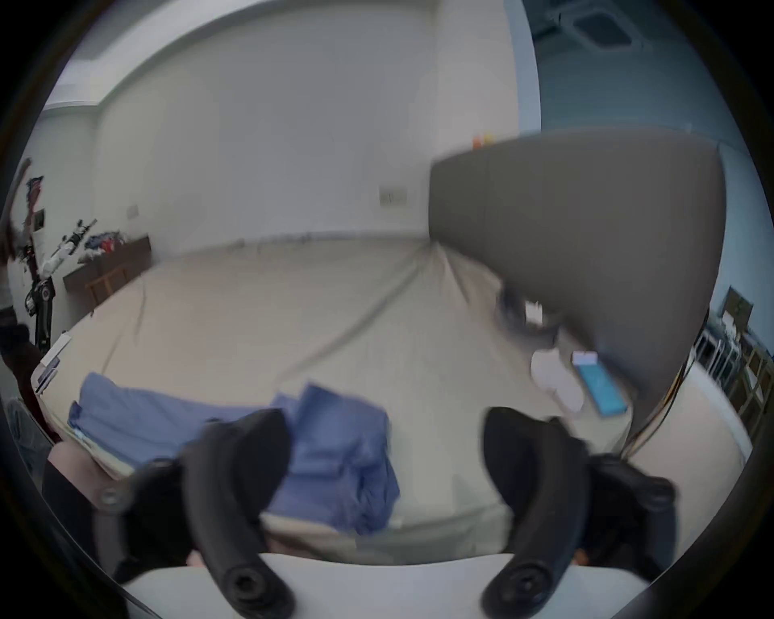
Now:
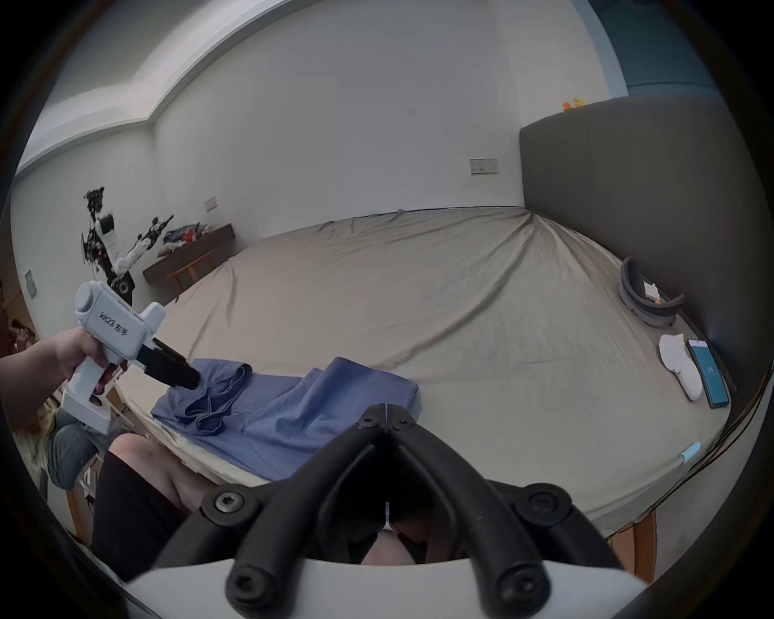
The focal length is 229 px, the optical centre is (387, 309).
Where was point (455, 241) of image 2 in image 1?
[347, 268]
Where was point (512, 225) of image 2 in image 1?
[409, 252]
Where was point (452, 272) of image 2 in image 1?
[334, 299]
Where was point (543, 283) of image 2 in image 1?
[417, 308]
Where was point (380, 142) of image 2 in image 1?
[298, 166]
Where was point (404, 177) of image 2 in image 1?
[316, 202]
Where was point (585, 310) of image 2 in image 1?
[454, 332]
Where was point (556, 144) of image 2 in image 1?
[461, 176]
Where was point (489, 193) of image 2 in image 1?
[396, 221]
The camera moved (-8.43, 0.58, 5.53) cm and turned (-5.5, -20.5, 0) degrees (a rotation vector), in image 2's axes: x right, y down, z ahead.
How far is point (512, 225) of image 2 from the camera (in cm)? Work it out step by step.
Match in image 1: (409, 252)
Lens distortion: too large to triangulate
Depth by eye ~ 82.2 cm
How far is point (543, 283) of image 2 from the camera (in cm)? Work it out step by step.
Match in image 1: (417, 308)
Lens distortion: too large to triangulate
Depth by eye ~ 42.6 cm
